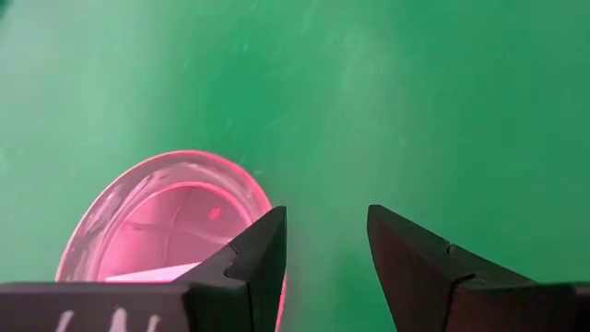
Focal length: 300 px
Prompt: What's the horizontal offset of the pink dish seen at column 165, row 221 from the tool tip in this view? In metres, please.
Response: Looks like 0.094 m left.

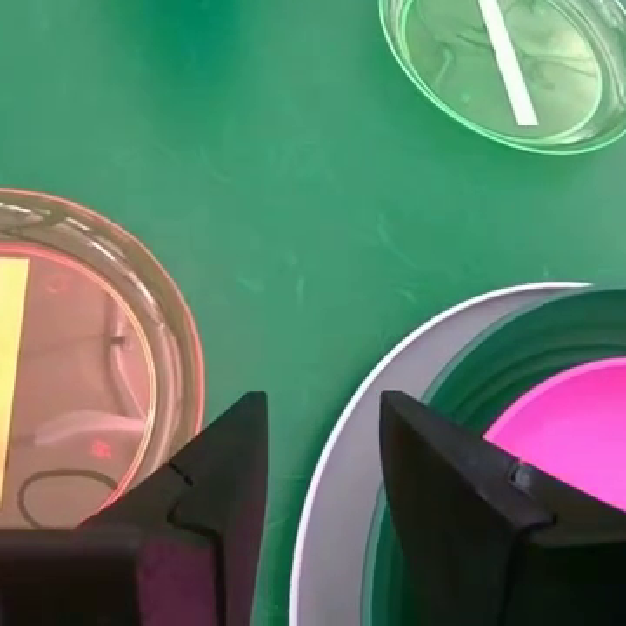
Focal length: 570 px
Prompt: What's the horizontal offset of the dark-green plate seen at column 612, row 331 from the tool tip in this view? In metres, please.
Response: Looks like 0.123 m right.

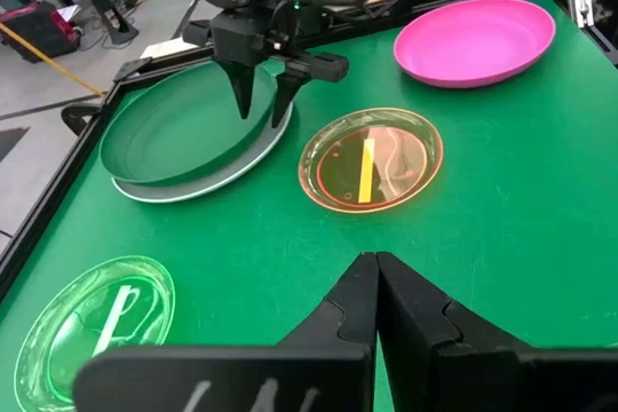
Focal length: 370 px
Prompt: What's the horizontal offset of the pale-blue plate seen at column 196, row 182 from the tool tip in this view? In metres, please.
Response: Looks like 0.181 m left.

